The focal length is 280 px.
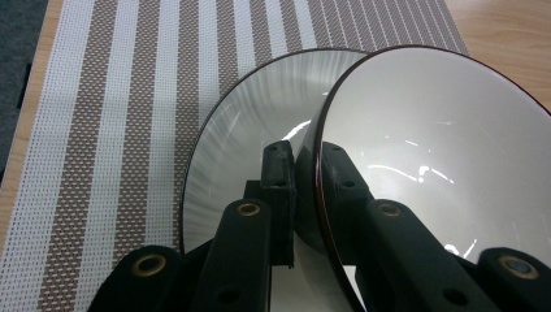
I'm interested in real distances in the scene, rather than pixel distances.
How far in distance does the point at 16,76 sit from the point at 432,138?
996mm

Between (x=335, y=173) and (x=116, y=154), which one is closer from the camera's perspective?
(x=335, y=173)

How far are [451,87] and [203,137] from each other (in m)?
0.094

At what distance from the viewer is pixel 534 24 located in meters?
0.309

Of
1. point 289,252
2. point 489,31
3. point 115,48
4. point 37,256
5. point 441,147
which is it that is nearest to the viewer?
point 289,252

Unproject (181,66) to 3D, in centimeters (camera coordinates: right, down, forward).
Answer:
(-5.3, -5.0, 15.8)

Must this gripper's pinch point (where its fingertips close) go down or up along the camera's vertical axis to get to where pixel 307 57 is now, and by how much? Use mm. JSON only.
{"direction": "up", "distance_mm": 60}

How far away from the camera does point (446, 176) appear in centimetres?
13.3

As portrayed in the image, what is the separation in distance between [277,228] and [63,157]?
10.5 cm

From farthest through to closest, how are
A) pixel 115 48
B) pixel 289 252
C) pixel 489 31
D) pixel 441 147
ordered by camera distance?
pixel 489 31, pixel 115 48, pixel 441 147, pixel 289 252

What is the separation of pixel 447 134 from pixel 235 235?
0.104 meters

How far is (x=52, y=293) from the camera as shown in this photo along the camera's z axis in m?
0.104

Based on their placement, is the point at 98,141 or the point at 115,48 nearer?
the point at 98,141

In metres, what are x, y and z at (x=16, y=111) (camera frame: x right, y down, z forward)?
(-0.655, -0.115, 0.708)

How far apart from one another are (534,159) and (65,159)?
18.4cm

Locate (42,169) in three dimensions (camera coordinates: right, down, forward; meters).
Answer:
(-0.099, 0.006, 0.118)

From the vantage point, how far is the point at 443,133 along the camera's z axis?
120 millimetres

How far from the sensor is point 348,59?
0.155m

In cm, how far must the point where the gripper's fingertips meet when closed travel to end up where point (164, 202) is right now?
6.3

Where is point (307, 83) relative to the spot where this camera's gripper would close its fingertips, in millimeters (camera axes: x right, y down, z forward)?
(8, -47, 41)

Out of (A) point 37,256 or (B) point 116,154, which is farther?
(B) point 116,154

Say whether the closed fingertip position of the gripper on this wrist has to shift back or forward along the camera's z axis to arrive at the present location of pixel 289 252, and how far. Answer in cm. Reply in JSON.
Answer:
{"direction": "back", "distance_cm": 3.6}

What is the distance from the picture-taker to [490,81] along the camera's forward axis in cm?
9.5

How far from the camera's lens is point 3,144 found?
672mm

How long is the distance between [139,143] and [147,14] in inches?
3.31

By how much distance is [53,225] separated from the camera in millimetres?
112

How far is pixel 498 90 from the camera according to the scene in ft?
0.315
